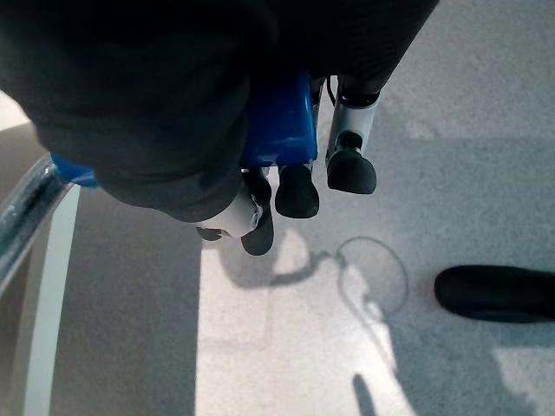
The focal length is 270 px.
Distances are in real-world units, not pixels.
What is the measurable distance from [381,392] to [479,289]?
0.183 meters

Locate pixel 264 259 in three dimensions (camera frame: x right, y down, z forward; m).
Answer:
(0.000, 0.065, 0.456)

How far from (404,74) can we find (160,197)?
526 mm

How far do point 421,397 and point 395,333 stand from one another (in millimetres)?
79

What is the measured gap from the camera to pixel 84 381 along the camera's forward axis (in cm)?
50.0

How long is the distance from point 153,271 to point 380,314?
394mm

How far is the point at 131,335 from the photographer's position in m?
0.495

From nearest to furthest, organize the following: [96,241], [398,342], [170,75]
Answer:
[170,75]
[398,342]
[96,241]

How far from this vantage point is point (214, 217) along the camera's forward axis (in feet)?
0.296

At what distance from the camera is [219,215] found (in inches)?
3.58

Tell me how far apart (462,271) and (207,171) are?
410 mm

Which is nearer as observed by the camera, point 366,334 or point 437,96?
point 366,334

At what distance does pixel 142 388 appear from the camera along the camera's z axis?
0.464 metres

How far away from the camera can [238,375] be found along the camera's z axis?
422 millimetres

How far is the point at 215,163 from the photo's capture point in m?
0.067

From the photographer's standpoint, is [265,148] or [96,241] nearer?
[265,148]

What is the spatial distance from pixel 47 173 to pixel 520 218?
503 mm

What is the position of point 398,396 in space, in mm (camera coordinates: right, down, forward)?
(174, 228, 356)

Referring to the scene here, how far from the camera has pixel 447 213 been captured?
0.392 m

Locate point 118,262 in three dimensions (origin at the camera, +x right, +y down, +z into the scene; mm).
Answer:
(-287, 81, 541)

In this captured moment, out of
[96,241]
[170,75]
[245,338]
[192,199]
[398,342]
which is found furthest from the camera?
[96,241]

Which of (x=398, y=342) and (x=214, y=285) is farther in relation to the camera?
(x=214, y=285)

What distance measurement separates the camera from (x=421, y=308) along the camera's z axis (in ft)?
1.224
